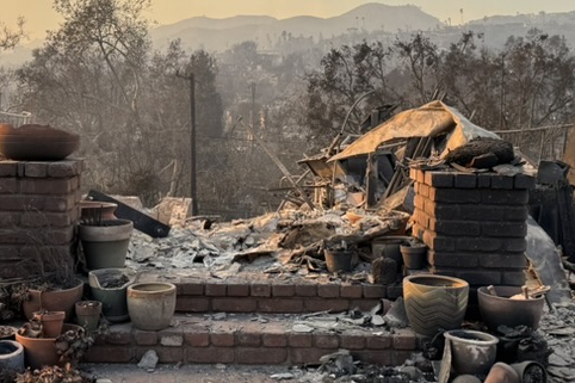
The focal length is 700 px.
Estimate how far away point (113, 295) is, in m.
4.105
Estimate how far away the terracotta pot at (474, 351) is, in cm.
353.9
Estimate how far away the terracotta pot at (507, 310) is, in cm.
381.8
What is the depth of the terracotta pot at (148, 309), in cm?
393.0
